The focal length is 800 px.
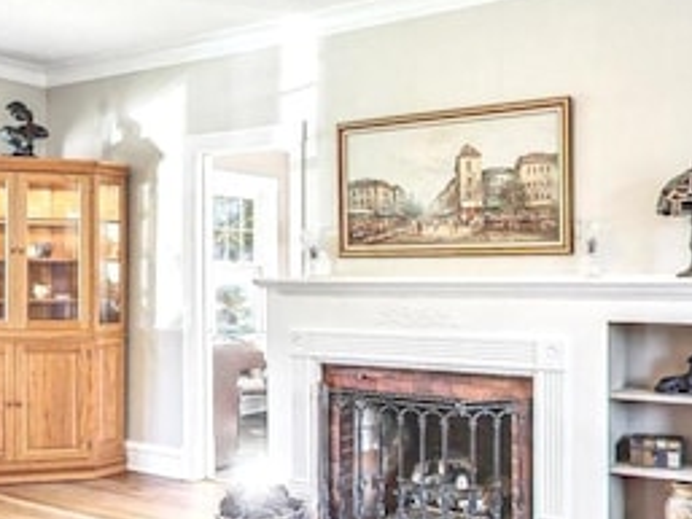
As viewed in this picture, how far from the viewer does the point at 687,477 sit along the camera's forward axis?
3.14 metres

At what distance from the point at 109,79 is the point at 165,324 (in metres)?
1.75

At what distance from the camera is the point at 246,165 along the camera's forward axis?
6301mm

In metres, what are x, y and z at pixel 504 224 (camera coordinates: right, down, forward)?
(0.80, -0.17, 3.93)

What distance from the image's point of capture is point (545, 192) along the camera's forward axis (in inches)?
150

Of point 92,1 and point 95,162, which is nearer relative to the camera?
point 92,1

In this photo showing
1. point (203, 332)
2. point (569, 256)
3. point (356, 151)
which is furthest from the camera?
point (203, 332)

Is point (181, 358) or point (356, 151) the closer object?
point (356, 151)

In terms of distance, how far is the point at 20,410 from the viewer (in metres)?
5.33

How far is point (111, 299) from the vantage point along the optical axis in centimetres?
562

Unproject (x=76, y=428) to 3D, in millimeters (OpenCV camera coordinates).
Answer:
(-1707, 1112, 5388)

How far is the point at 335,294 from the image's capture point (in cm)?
413

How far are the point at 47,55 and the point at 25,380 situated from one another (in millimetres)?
2215

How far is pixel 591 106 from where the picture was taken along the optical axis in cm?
371

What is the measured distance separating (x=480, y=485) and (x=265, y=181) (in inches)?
142

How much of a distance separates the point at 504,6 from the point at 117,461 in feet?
12.5

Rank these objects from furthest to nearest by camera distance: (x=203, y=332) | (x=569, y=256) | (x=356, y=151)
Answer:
1. (x=203, y=332)
2. (x=356, y=151)
3. (x=569, y=256)

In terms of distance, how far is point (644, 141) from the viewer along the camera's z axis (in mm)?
3549

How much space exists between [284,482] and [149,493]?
3.77 feet

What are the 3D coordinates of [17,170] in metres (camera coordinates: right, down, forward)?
(-2.06, -0.55, 5.48)

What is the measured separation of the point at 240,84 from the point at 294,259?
3.86ft

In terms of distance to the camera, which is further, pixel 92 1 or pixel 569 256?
pixel 92 1

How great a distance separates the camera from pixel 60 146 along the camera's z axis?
6.10 metres
